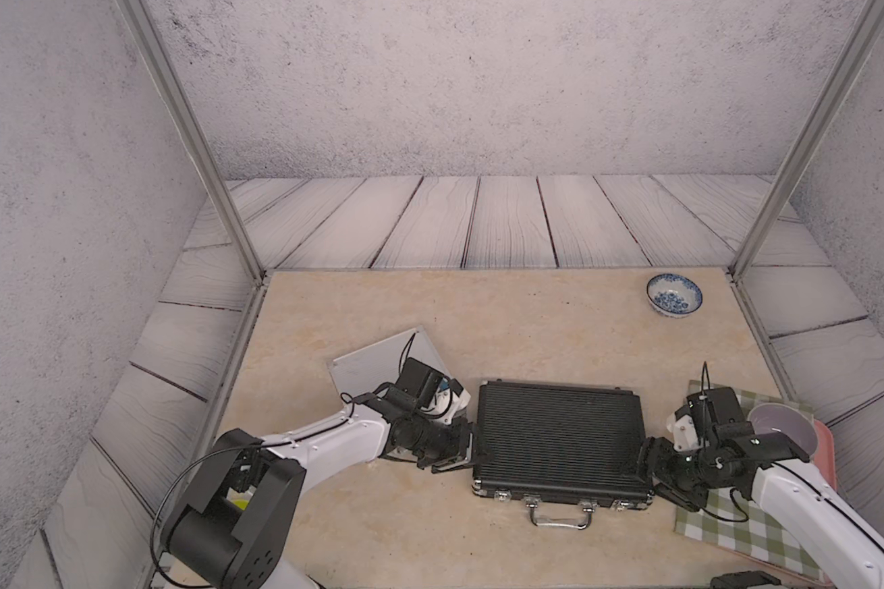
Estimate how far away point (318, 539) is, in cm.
84.5
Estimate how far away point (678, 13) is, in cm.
84.0
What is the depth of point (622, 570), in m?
0.807
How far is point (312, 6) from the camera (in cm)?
83.1
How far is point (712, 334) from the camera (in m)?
1.112
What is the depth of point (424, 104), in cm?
95.7
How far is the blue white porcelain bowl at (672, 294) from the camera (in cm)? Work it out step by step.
True size ≈ 11.9 cm
Edge pixels: (648, 282), (697, 307)
Apparent size = √((697 - 648)² + (307 - 282)²) = 55 px
Focal length ≈ 510 px
Distance = focal length · true size / apparent size = 510 · 11.9 / 55 = 110.3 cm
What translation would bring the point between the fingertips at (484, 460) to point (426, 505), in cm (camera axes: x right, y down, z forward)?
-9.8, 8.3, 2.2
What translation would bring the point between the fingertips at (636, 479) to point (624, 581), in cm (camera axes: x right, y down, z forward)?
-3.3, 14.5, -4.3
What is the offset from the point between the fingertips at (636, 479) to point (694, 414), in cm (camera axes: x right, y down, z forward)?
3.8, -13.3, -12.8
